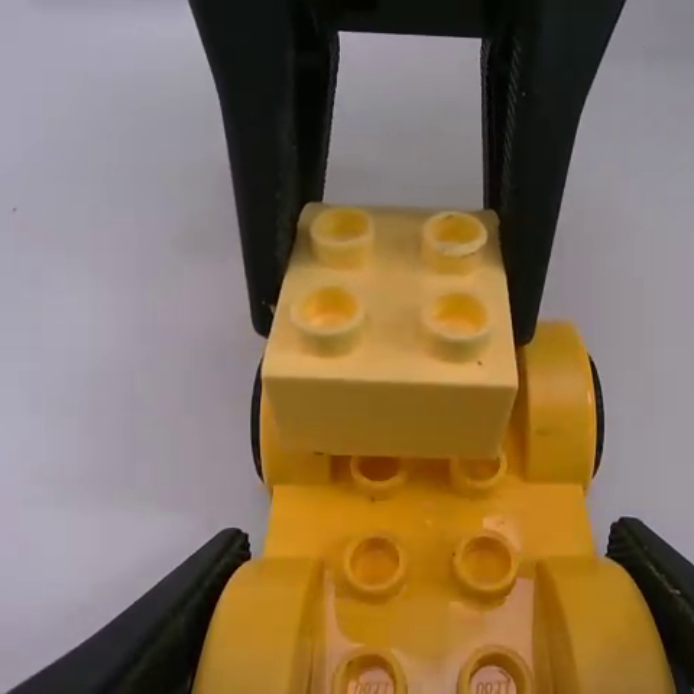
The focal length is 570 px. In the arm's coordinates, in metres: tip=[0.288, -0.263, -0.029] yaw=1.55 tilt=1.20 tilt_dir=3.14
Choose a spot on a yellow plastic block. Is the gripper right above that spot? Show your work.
Yellow plastic block: pixel (391, 353)
Going straight down, the gripper lands at: (427, 557)
Gap right in the picture: about -0.003 m
Gap up in the picture: about 0.011 m
Picture right, in the arm's axes = (cos(yaw), sin(yaw)) = (cos(1.55), sin(1.55)) = (0.021, 1.000)
Picture up, in the arm's axes = (-sin(yaw), cos(yaw)) = (-1.000, 0.021)
Move = gap right * picture right + gap up * picture up = -0.003 * (0.021, 1.000) + 0.011 * (-1.000, 0.021) = (-0.011, -0.003) m
Target = tip + move = (0.288, -0.263) + (-0.011, -0.003) = (0.277, -0.266) m
Distance to move = sqrt((-0.011)^2 + (-0.003)^2) = 0.011 m
Lined up (within 0.02 m)? 0.011 < 0.02, so yes
